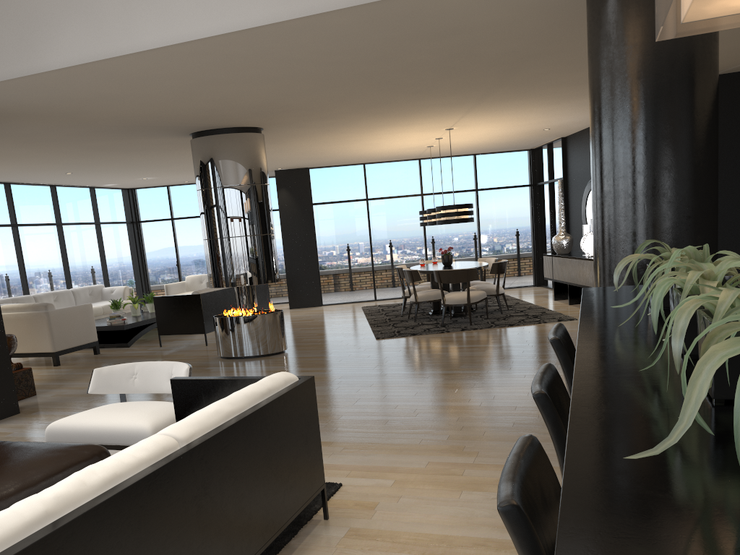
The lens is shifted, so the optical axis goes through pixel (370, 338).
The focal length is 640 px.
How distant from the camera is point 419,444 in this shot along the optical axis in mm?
4242

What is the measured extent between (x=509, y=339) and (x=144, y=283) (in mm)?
9056

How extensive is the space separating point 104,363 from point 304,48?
17.9ft

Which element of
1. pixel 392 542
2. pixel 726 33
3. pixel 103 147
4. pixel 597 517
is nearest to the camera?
pixel 597 517

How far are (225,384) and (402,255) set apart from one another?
9960 millimetres

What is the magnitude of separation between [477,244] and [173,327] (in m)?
6.47

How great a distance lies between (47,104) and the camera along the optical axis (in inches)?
218

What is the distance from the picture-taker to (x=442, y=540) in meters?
2.92

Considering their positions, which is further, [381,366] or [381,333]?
[381,333]

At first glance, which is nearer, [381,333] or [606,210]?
[606,210]

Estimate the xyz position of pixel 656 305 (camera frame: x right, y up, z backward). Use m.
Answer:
(0.64, 0.07, -1.43)

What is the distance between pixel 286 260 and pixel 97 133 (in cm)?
586

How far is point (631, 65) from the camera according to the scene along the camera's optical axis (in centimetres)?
361

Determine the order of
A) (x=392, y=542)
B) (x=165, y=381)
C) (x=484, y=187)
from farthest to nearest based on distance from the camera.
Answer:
(x=484, y=187)
(x=165, y=381)
(x=392, y=542)

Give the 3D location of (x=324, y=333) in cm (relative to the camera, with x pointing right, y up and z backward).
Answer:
(-67, 8, -934)

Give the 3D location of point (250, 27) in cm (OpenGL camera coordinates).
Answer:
(-75, 195, -400)

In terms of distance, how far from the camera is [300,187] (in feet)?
41.0

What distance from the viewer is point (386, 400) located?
538cm

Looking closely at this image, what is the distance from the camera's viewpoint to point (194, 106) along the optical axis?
6121 millimetres

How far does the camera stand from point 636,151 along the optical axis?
368 centimetres

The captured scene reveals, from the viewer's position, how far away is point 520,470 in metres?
1.23

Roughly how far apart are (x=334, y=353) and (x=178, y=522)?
5677 mm

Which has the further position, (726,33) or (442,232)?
(442,232)
